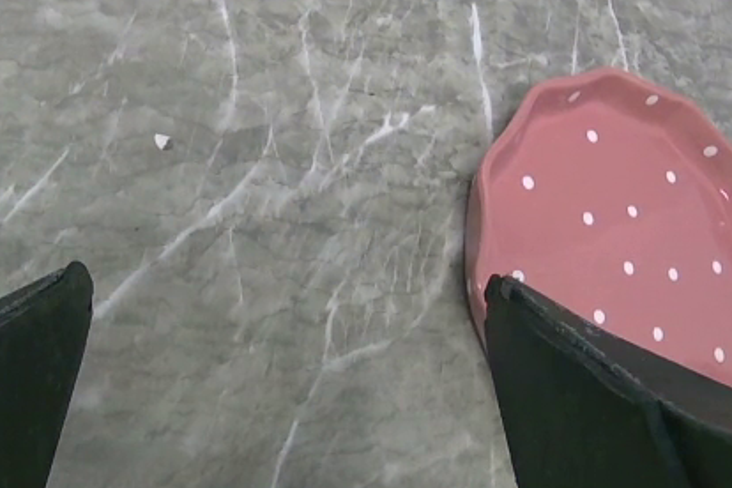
> How far away along the pointing direction is the pink plate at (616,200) from the gripper fingertips? Use a full sentence.
The axial distance from the jaws to the pink plate is 12.8 centimetres.
> From the wrist camera view, is the pink plate on the gripper's left side?
nope
